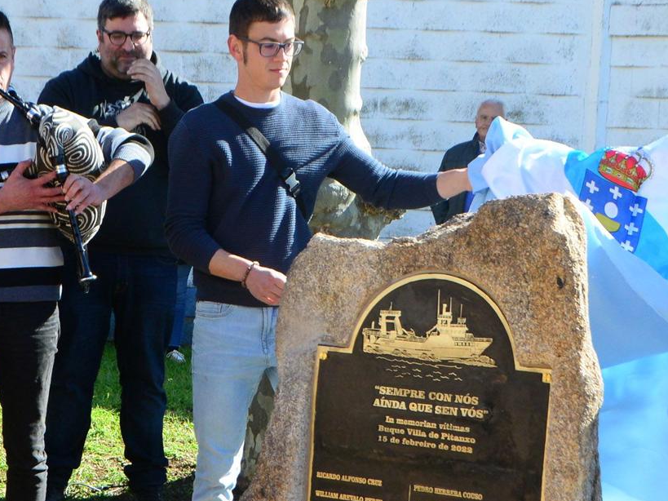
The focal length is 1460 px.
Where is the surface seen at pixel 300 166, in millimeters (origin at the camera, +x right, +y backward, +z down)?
(-127, -5527, -315)

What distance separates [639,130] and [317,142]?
7624 millimetres

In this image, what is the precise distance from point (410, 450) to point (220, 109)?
156 centimetres

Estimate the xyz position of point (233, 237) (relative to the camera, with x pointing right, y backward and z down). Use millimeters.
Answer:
(-369, -5376, -46)

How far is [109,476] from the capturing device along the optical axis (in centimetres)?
814

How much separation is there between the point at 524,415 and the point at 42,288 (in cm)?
210

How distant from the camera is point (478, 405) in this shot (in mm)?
4460

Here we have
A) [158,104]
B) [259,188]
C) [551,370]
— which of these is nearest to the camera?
[551,370]

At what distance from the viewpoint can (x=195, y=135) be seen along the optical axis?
17.5 feet

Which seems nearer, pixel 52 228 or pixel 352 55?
pixel 52 228

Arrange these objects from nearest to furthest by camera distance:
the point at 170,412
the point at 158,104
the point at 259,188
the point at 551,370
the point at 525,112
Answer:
the point at 551,370, the point at 259,188, the point at 158,104, the point at 170,412, the point at 525,112

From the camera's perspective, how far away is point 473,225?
4484mm

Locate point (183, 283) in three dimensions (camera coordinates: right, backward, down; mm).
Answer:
(-1241, -12068, 272)

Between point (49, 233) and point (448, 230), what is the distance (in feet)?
5.88

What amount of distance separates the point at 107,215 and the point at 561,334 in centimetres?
331

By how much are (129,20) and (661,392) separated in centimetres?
331

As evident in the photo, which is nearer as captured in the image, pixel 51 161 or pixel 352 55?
pixel 51 161

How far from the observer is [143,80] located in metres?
6.92

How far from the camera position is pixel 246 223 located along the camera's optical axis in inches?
211

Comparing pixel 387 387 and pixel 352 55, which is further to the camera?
pixel 352 55

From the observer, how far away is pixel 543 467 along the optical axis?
436 centimetres

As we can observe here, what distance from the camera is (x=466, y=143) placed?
12.0 meters

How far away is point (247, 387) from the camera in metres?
5.32
